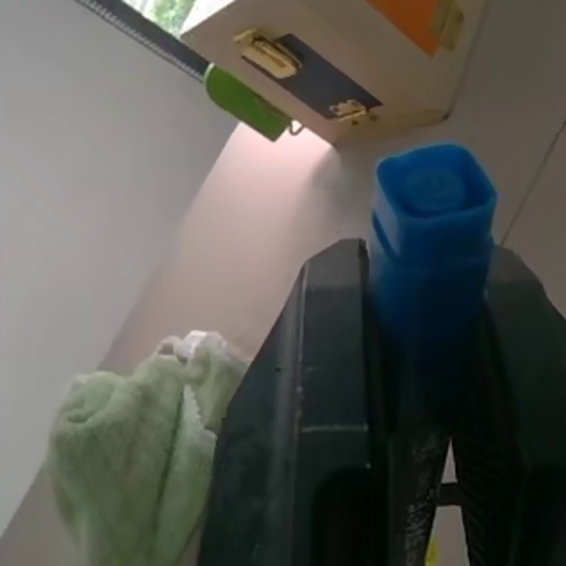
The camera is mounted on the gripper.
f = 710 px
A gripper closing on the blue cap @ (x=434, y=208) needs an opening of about 1.2cm.
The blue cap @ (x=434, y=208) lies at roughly 6.5cm from the camera.
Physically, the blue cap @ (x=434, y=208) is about 2.0cm in length.
